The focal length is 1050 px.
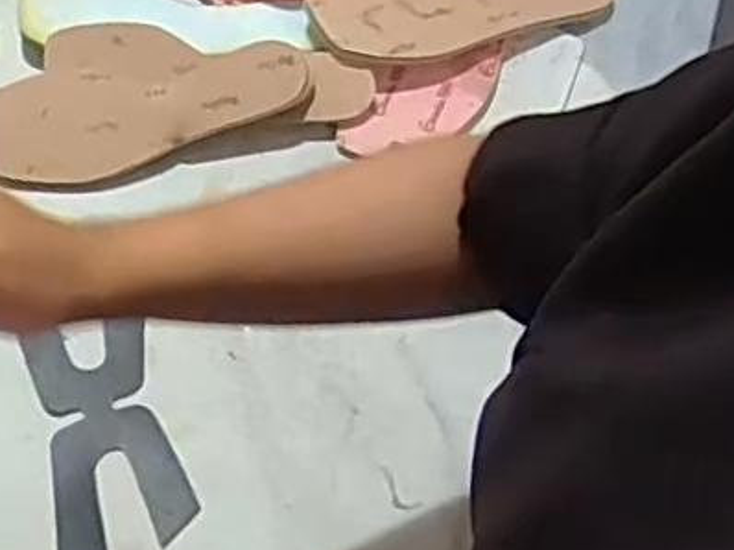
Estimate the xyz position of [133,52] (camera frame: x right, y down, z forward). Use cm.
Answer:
(-16.9, -16.1, 73.6)

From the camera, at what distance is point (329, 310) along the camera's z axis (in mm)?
449

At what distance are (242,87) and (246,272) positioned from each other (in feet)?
1.13

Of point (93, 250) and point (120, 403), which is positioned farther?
point (120, 403)

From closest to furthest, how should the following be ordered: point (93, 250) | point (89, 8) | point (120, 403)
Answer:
point (93, 250) < point (120, 403) < point (89, 8)

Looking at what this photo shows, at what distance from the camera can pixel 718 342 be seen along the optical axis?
0.30 metres

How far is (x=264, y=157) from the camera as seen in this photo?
744 millimetres

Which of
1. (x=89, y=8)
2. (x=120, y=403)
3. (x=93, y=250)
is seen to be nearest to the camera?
(x=93, y=250)

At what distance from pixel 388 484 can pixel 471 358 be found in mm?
90

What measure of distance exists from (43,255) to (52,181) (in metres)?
0.39

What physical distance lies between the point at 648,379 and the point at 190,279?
167 millimetres

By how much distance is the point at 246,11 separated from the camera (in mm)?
774

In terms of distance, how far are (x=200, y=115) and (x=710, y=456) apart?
504 mm

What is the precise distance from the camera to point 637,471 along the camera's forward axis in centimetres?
30.7

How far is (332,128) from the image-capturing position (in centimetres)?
75.0

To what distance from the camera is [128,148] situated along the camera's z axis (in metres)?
0.72

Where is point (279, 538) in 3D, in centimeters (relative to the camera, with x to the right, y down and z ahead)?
(-5.3, 15.0, 63.1)

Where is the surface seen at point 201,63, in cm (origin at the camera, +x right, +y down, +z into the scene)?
(-11.8, -15.2, 73.8)

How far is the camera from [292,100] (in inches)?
28.85

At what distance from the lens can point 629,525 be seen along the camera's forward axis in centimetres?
30.2

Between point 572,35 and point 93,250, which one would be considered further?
point 572,35

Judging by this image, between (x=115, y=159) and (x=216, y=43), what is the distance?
11.9 centimetres
